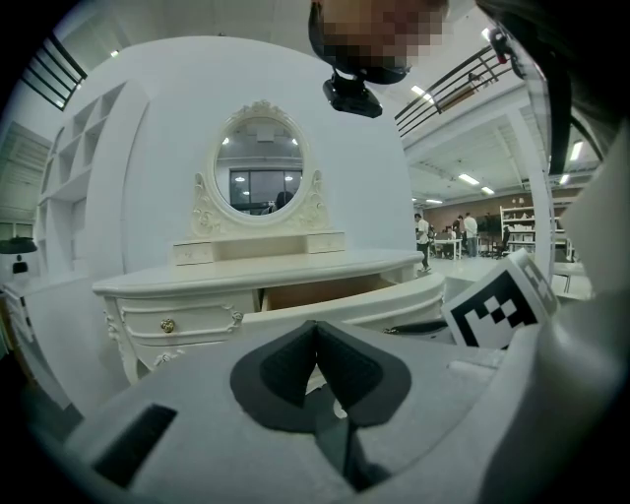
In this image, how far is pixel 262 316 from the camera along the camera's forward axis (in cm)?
17.7

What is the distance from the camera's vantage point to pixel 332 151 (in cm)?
73.6

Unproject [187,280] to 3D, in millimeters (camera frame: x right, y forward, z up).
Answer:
(-253, 244, -61)

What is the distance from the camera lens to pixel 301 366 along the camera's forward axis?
83mm

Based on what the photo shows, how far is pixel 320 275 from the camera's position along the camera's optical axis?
0.301 m

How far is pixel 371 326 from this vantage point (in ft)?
0.630

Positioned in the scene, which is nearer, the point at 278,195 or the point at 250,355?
the point at 250,355

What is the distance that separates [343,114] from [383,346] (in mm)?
1164

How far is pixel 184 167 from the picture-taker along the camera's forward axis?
1.727 ft

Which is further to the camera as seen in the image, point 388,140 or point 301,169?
point 388,140

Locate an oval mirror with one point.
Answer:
(260, 177)

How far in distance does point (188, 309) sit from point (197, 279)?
71 millimetres

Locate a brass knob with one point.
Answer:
(167, 326)

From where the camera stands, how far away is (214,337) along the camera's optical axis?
0.265m

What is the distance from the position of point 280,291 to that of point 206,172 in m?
0.658

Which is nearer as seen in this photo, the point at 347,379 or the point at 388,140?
the point at 347,379

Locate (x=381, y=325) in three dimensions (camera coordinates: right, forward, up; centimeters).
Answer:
(10.1, 19.5, -11.2)

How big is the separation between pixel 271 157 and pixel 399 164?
87.8cm

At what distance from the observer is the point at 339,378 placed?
77 mm
